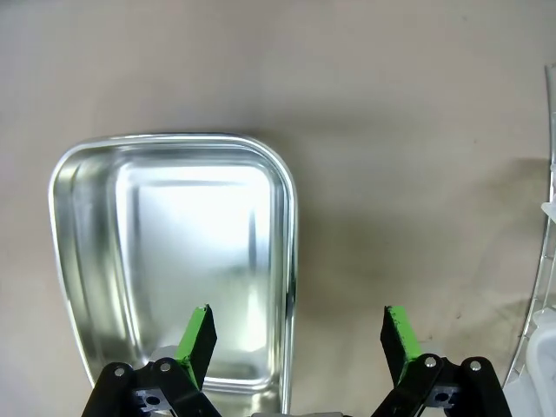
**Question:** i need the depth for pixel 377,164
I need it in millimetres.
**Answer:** about 178 millimetres

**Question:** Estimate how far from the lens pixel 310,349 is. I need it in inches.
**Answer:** about 8.0 inches

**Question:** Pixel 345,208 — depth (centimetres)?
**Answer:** about 18.4 centimetres

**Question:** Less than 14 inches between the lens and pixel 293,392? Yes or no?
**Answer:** yes

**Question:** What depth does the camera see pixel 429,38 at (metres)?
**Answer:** about 0.160 metres

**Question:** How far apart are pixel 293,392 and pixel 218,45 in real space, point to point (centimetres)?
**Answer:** about 24.4 centimetres

